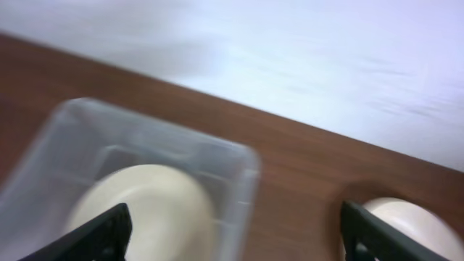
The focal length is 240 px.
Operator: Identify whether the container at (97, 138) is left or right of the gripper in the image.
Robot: Left, as far as I can tell.
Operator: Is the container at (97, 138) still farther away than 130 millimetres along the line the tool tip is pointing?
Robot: Yes.
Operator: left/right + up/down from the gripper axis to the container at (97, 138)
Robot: Shift 228 millimetres left and 108 millimetres down.
